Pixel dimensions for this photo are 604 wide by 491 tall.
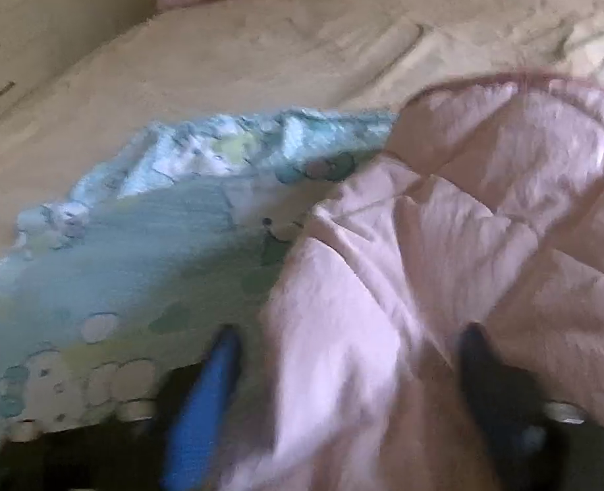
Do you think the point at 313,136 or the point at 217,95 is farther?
the point at 217,95

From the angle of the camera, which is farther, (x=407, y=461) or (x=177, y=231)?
(x=177, y=231)

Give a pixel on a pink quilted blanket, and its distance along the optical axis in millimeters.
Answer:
(578, 234), 111 millimeters

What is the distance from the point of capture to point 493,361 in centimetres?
8.7

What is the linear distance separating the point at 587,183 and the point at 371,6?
703 mm

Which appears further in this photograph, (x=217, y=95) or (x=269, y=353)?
(x=217, y=95)

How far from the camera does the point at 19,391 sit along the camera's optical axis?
0.21m

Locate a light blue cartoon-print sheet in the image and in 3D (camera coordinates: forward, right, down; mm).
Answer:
(137, 261), at (269, -116, 12)

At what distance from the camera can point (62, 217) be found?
324mm

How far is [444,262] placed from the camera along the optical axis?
0.408ft

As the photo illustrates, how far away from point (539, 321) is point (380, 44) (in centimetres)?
51.1

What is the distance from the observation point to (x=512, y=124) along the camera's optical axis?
0.514ft

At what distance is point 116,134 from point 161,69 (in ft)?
0.72

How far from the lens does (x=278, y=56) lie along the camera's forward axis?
55.2 cm

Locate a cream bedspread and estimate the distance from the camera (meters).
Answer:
[348, 36], 0.561 meters

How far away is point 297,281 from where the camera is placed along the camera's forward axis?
116mm

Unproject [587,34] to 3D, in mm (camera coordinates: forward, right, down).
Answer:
(466, 449, -341)

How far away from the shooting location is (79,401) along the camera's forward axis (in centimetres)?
20.5

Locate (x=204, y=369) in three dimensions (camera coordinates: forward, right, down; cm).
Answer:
(9.3, -2.4, 3.0)
